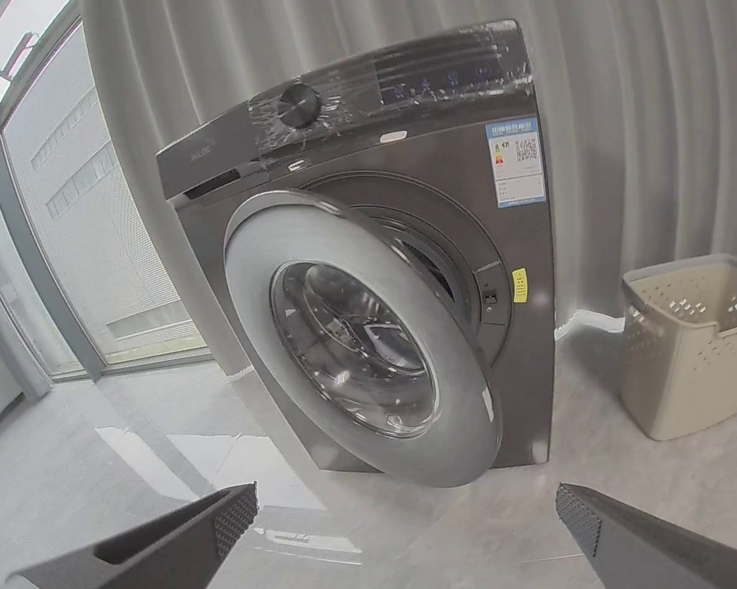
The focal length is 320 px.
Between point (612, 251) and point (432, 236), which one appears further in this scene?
point (612, 251)

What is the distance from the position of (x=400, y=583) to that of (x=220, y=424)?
0.912m

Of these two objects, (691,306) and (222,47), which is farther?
(222,47)

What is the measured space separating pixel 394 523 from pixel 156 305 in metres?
1.693

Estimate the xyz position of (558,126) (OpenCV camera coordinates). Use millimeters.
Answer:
(534, -500, 788)

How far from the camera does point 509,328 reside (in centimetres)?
47.6

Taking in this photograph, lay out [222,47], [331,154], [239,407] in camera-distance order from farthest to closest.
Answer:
[239,407] > [222,47] > [331,154]

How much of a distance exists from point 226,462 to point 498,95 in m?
1.168

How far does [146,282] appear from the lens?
5.198ft

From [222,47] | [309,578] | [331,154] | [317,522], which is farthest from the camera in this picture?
[222,47]

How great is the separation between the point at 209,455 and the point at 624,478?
122.8cm

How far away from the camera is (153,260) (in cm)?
148.4

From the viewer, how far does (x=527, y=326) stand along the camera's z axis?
0.467 meters

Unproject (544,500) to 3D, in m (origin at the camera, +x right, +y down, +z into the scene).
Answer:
(0.368, 0.435, 0.538)

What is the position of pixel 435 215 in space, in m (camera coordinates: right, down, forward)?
(0.091, -0.110, 0.434)

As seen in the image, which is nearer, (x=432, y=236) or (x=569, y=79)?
(x=432, y=236)

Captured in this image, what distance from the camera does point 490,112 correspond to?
1.153ft

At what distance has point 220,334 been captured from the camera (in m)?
1.345

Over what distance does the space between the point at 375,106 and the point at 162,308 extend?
5.819 feet

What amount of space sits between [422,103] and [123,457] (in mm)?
1624

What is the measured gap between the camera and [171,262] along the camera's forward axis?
3.947 ft

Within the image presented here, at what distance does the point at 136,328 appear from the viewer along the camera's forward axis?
1.817 metres

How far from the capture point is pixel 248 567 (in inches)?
22.88
